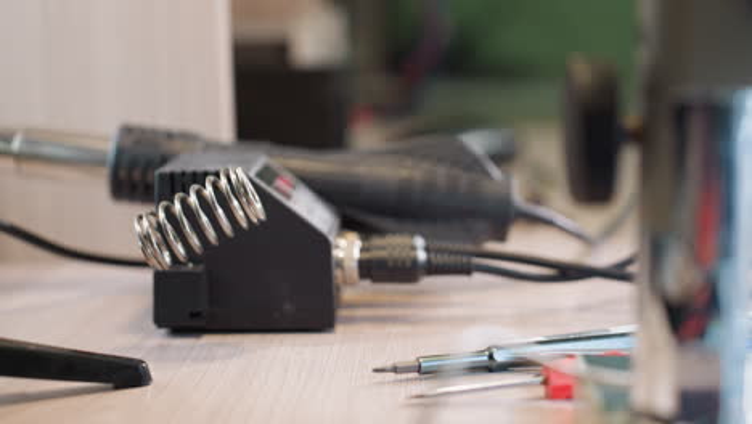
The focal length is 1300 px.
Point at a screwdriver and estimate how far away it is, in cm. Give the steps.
Pixel: (518, 350)
Opposite edges: (373, 370), (633, 334)
Size in the image = sqrt((633 - 373)**2 + (370 - 334)**2) = 262 px
Real size ~ 9.6 cm
Depth = focal length * real size / size in the image = 1300 * 9.6 / 262 = 47.6 cm
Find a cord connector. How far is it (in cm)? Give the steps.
Pixel: (407, 260)
Opposite edges: (360, 257), (471, 264)
Size in the image = sqrt((471 - 360)**2 + (264 - 257)**2) = 111 px
Real size ~ 4.7 cm
Depth = focal length * real size / size in the image = 1300 * 4.7 / 111 = 55.0 cm
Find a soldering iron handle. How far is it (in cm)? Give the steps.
Pixel: (333, 177)
Opposite edges: (114, 151), (513, 199)
Size in the image = sqrt((513 - 114)**2 + (199 - 151)**2) = 402 px
Real size ~ 18.4 cm
Depth = focal length * real size / size in the image = 1300 * 18.4 / 402 = 59.5 cm
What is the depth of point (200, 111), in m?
0.703
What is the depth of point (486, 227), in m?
0.610
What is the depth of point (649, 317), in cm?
39.5
